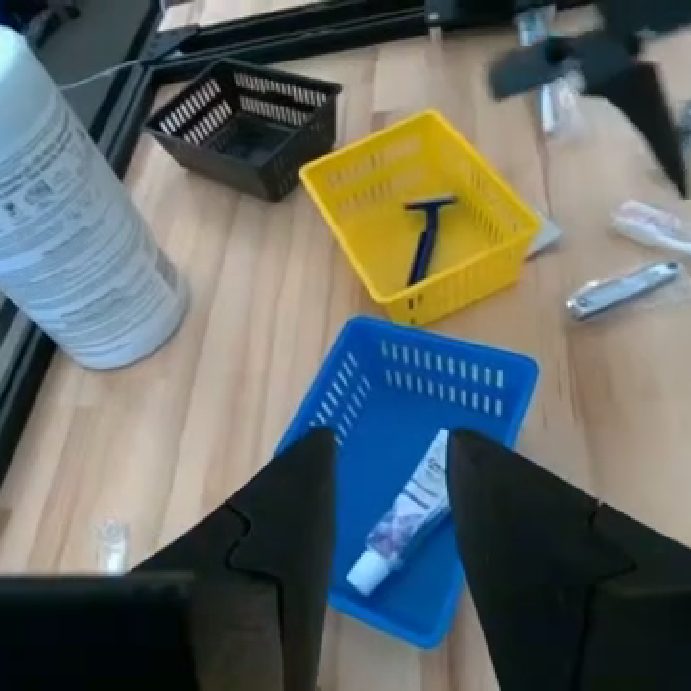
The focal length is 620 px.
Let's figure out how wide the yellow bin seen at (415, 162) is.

~0.124 m

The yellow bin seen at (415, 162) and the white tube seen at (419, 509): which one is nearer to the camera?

The white tube

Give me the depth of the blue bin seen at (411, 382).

~0.384 m

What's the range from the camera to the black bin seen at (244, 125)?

~0.607 m

